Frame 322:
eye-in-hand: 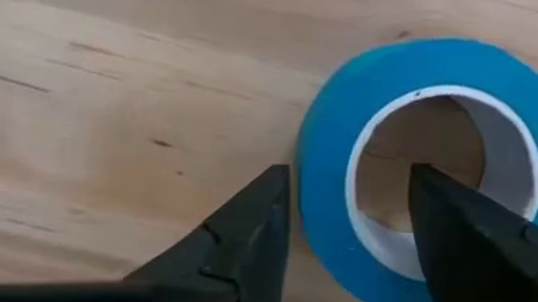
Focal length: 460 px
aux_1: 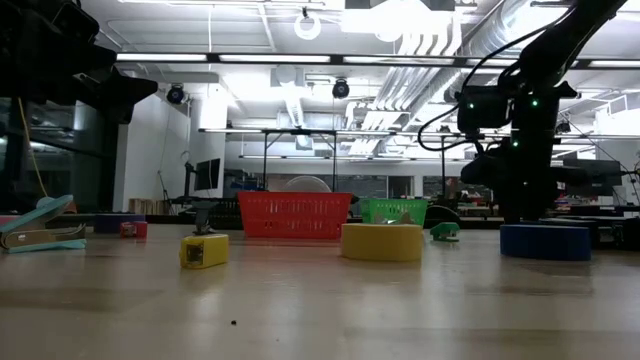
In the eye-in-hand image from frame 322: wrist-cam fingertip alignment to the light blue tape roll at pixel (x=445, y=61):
Right: 1.5 cm / up: 3.2 cm.
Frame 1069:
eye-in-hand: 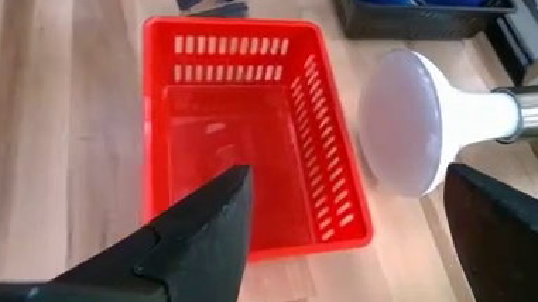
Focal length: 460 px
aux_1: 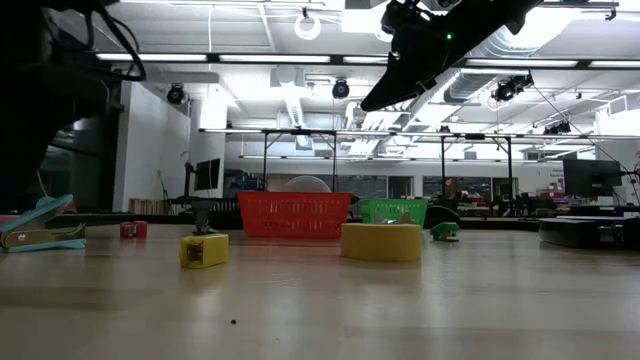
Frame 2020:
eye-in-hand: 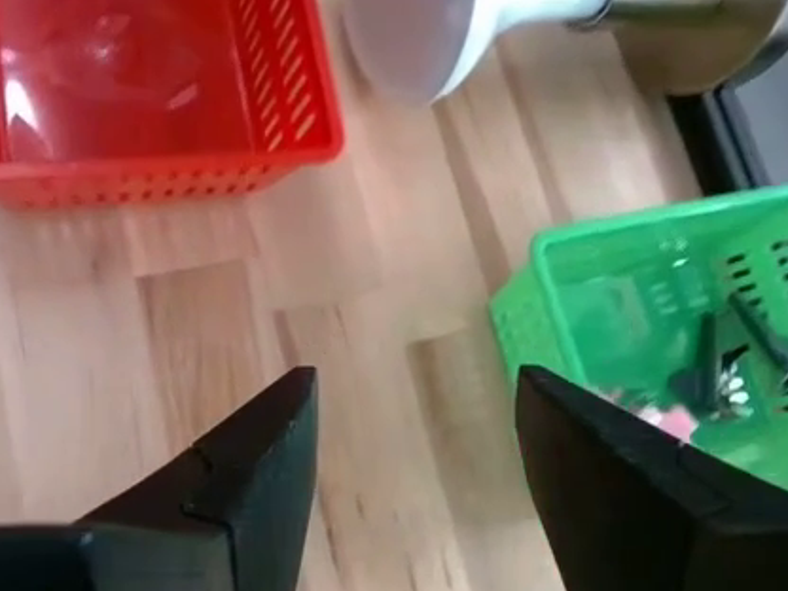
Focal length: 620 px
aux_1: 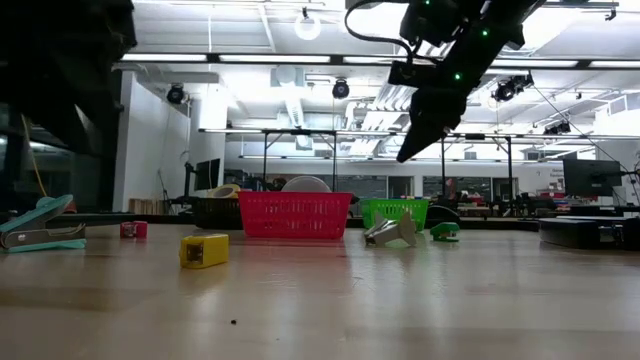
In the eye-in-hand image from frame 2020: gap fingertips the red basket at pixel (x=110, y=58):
18.9 cm.
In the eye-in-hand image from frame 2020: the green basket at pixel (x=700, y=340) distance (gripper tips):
22.8 cm.
